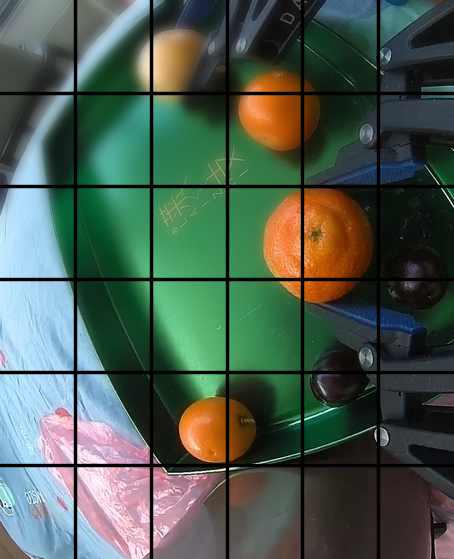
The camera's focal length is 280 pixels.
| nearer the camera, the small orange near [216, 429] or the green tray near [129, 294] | small orange |
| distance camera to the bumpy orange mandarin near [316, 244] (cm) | 8.7 |
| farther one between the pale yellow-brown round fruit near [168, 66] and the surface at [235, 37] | pale yellow-brown round fruit near [168, 66] |
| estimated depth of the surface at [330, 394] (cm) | 10.3 |
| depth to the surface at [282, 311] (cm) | 13.6 |
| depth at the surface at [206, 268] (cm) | 15.4 |
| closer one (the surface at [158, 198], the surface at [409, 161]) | surface at [409, 161] |
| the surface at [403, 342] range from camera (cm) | 6.2 |
